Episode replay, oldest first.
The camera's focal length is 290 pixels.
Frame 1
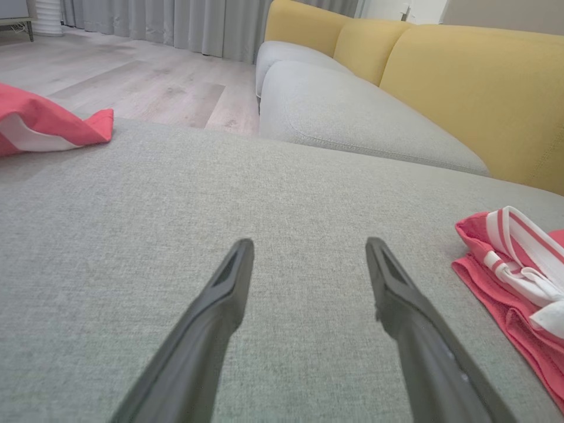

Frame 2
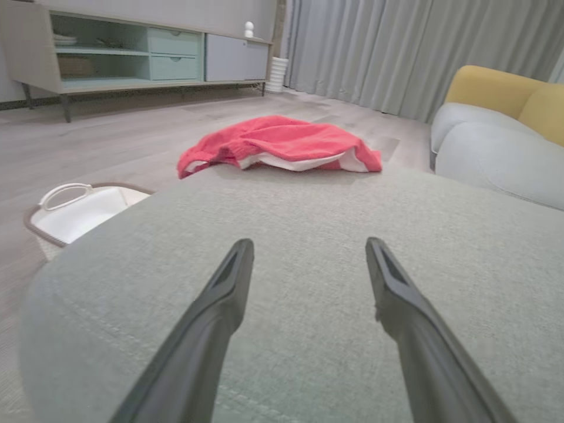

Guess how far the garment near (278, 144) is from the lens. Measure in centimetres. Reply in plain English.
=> It's 40.0 cm away.
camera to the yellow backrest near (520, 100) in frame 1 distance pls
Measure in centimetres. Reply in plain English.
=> Roughly 69.1 cm.
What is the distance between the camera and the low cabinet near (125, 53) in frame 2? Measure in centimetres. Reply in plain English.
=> Depth: 168.0 cm.
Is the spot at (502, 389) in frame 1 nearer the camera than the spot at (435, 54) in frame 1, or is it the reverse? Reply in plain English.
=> The spot at (502, 389) in frame 1 sits closer.
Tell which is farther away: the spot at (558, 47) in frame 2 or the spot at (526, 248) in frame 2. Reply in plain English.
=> That would be the spot at (558, 47) in frame 2.
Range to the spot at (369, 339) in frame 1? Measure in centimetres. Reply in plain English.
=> 16.4 cm, roughly.
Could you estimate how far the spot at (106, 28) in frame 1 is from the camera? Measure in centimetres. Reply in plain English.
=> Around 313.2 cm.
